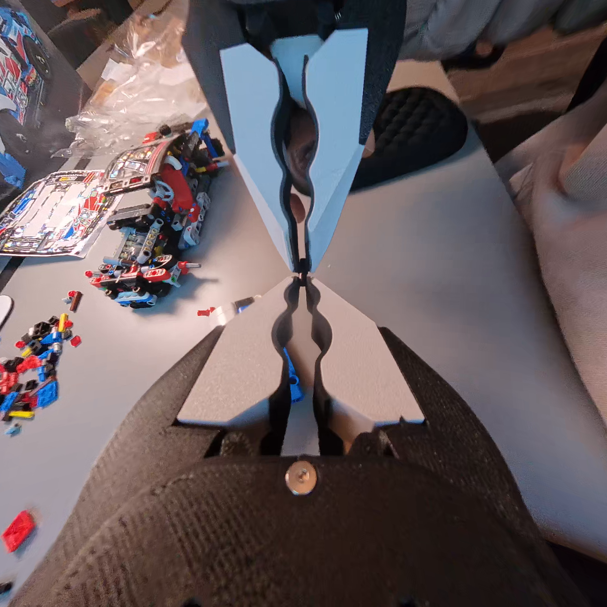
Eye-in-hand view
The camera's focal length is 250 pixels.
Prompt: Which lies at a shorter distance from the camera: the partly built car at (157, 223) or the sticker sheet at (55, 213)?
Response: the partly built car

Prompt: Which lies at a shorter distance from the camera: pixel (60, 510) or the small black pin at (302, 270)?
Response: the small black pin at (302, 270)

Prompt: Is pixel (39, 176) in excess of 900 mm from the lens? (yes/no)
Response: no

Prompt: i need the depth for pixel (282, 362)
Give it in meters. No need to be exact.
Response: 0.08 m

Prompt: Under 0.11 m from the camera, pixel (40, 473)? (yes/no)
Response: no

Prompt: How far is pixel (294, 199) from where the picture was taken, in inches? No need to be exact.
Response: 7 in

